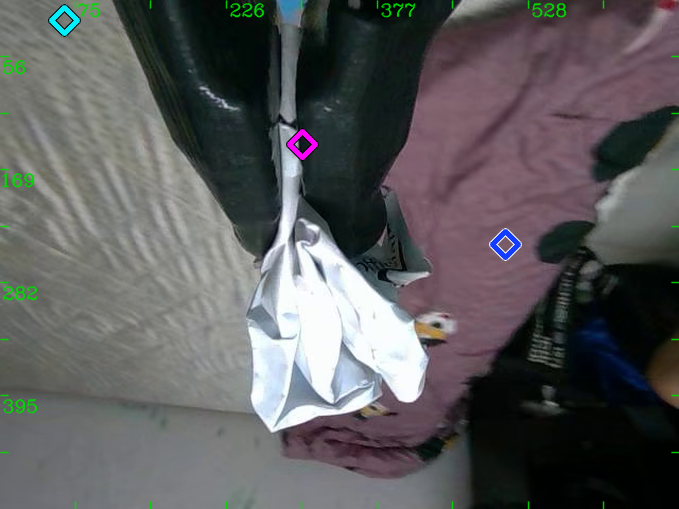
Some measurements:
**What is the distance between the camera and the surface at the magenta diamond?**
2.4 inches

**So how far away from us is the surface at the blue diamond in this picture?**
23.4 inches

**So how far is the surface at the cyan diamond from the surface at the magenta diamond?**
19.6 inches

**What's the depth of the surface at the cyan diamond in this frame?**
16.7 inches

